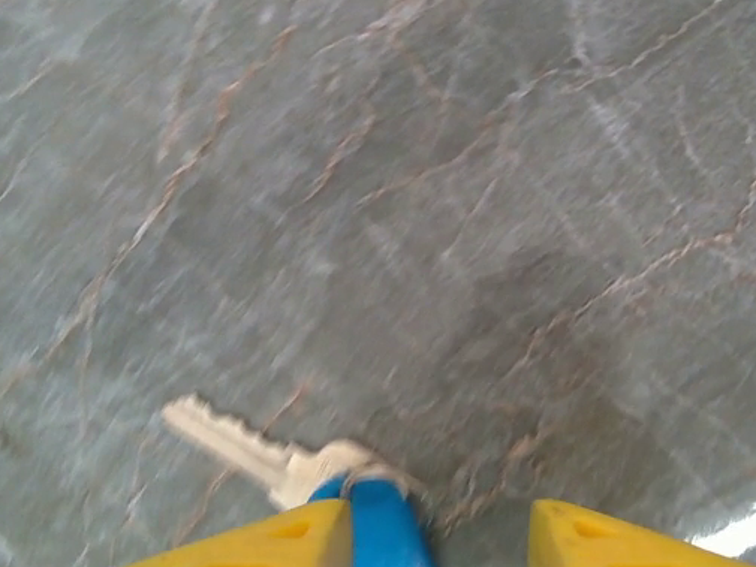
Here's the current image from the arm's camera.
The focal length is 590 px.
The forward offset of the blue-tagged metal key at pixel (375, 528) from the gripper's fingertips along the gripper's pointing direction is 0.4 in.
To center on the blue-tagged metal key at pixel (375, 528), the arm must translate left.
